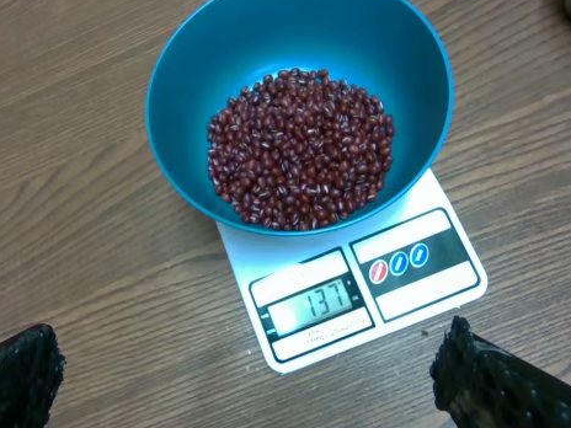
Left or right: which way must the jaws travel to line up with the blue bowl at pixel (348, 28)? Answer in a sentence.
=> The blue bowl at pixel (348, 28) is positioned to the gripper's right.
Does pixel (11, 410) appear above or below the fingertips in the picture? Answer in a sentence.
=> Pixel (11, 410) appears below the fingertips in the picture.
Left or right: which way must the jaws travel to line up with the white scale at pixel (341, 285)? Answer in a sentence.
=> The white scale at pixel (341, 285) is positioned to the gripper's right.
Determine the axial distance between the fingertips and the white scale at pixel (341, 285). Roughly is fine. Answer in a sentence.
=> Along the gripper's pointing direction, the white scale at pixel (341, 285) lies ahead of the fingertips by 0.14 meters.
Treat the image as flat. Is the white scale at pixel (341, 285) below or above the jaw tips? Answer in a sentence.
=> The white scale at pixel (341, 285) appears above the jaw tips in the image.
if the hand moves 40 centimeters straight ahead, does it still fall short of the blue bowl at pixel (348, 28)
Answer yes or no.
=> No
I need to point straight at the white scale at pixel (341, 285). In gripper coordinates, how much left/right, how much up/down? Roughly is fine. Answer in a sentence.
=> To line the gripper up with the white scale at pixel (341, 285) in its own frame, it should move 0.06 meters to the right and 0.09 meters down.
